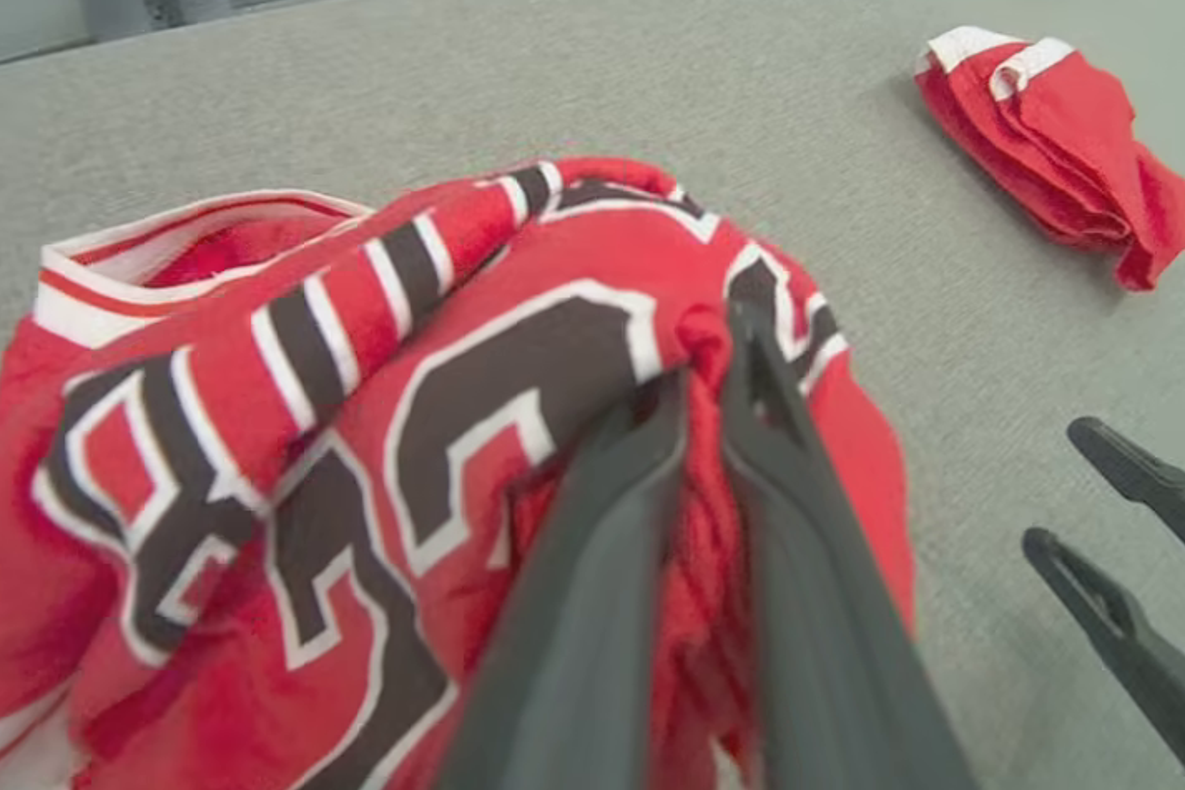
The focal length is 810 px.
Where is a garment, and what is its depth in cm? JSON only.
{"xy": [1034, 113], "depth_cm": 40.9}
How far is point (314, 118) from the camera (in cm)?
29.7
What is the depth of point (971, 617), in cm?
29.9
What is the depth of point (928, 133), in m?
0.436
